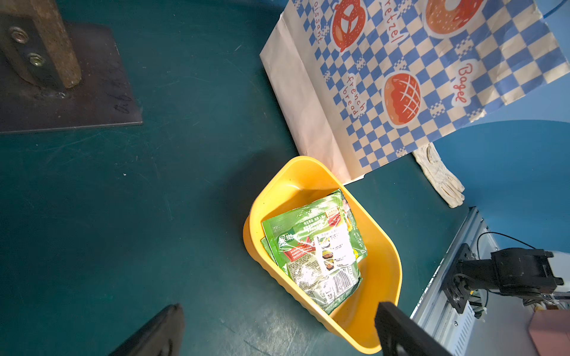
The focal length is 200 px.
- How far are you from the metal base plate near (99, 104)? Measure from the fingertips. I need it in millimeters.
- 294 mm.
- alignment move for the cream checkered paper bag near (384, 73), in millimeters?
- Right 122 mm / up 95 mm.
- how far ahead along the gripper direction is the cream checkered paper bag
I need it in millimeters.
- 205 mm.
